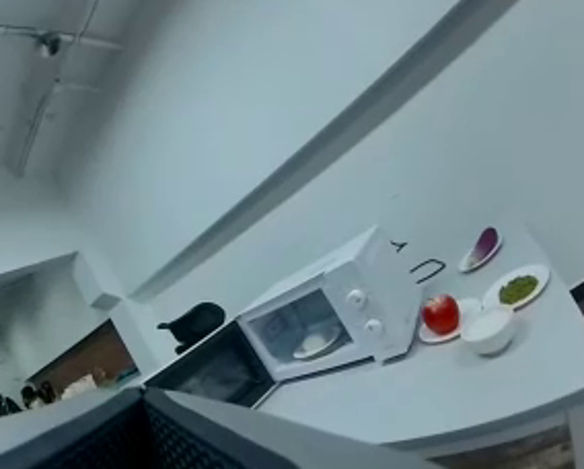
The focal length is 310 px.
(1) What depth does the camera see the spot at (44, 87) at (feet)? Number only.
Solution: 5.9
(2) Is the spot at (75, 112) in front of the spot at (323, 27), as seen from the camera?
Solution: no
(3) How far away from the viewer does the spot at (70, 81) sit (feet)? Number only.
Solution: 6.2
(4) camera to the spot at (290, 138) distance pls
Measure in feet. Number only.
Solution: 5.7
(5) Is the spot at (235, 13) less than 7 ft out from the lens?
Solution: yes
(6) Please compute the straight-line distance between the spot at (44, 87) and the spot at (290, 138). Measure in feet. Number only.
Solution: 6.6
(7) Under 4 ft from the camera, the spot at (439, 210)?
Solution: no
